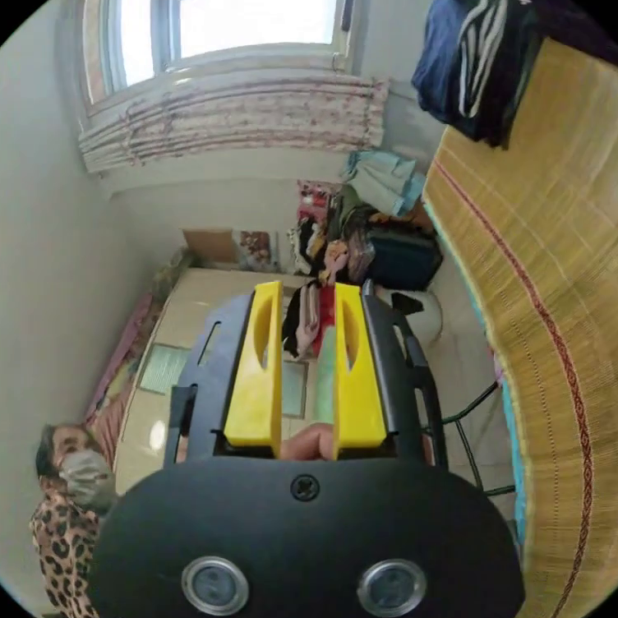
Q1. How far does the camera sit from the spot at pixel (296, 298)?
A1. 191.3 cm

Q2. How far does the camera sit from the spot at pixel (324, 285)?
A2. 181.3 cm

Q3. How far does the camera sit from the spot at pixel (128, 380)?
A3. 162.8 cm

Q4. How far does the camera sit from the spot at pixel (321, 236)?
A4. 173.5 cm

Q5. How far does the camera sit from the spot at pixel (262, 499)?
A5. 4.0 cm

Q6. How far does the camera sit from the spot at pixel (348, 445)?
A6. 5.9 cm

